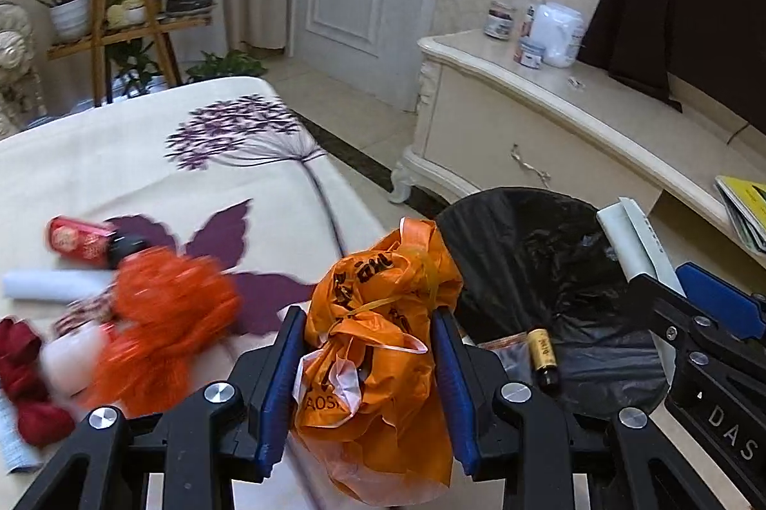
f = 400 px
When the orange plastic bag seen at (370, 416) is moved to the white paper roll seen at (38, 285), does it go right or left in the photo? left
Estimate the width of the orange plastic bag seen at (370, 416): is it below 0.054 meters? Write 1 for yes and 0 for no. 1
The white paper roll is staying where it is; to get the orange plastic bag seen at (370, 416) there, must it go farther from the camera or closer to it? farther
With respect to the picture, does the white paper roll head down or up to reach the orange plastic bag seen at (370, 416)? down
